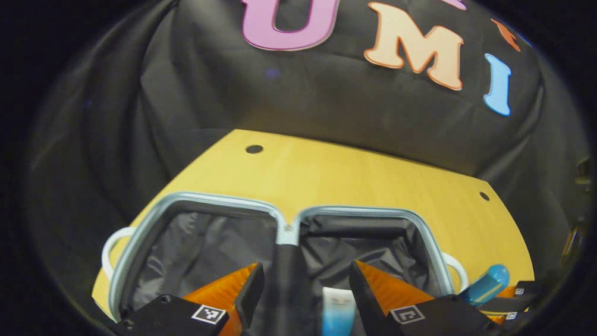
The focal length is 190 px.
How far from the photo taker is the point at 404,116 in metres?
0.496

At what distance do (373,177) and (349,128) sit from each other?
0.198 metres

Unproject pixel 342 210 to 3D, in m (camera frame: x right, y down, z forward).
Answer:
(0.065, 0.070, 0.269)

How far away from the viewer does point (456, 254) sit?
0.256 m

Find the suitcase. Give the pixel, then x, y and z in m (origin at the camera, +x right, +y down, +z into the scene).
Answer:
(285, 232), at (-0.018, 0.095, 0.235)

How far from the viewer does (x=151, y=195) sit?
62.1 centimetres

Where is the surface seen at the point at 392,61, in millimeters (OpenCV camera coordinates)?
(247, -342, 398)

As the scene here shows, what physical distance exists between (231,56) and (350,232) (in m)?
0.624

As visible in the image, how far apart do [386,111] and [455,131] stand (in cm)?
26.3

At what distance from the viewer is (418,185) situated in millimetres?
463

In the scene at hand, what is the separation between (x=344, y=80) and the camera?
1.553 feet

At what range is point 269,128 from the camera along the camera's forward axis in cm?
62.9

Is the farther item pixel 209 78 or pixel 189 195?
pixel 209 78

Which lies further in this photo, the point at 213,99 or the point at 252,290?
the point at 213,99

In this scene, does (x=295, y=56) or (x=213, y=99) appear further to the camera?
(x=213, y=99)

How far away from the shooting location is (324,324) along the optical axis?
0.510 feet

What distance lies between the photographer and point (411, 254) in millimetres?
247

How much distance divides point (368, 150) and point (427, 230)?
40.9 cm
